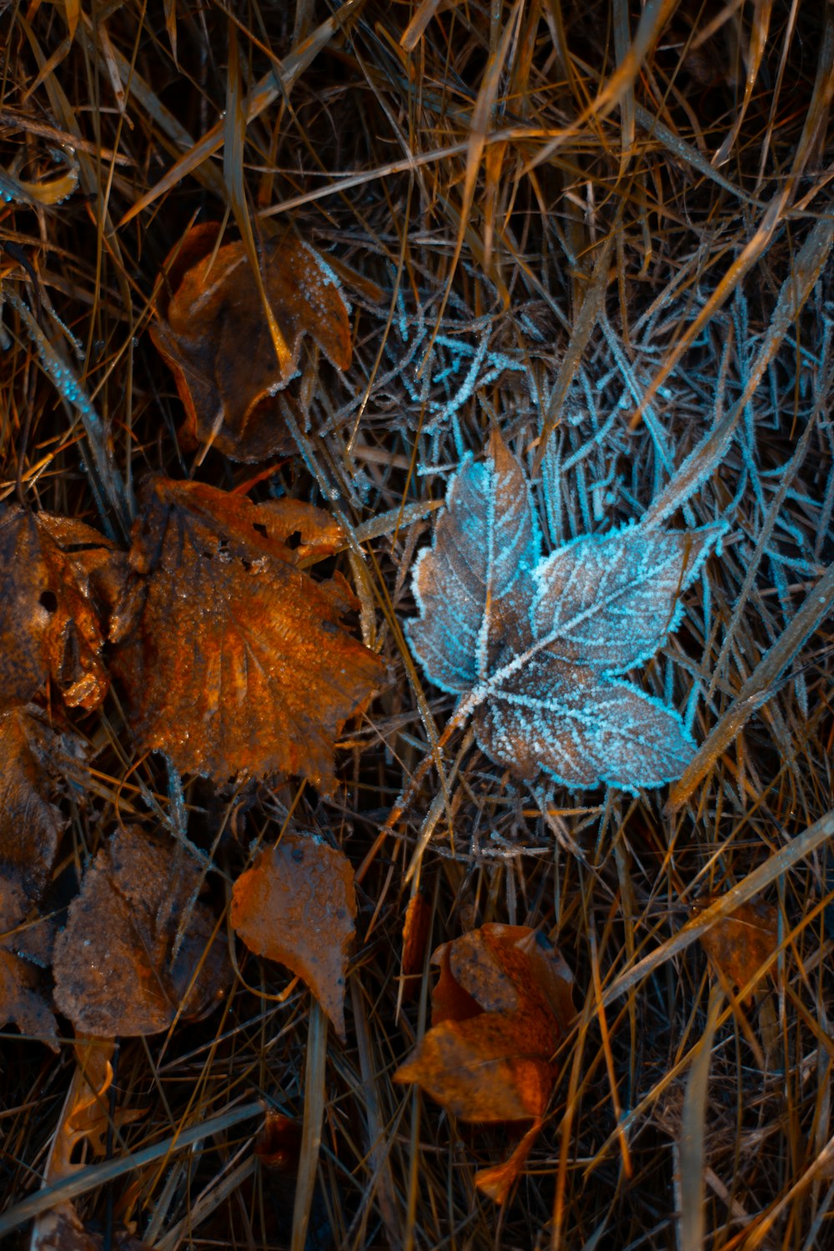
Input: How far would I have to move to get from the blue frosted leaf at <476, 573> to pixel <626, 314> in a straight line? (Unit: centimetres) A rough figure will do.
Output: 6 cm.
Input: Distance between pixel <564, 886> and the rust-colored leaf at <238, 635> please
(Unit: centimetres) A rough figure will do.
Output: 9 cm.
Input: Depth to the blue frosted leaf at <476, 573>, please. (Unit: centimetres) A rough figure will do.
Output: 23 cm.
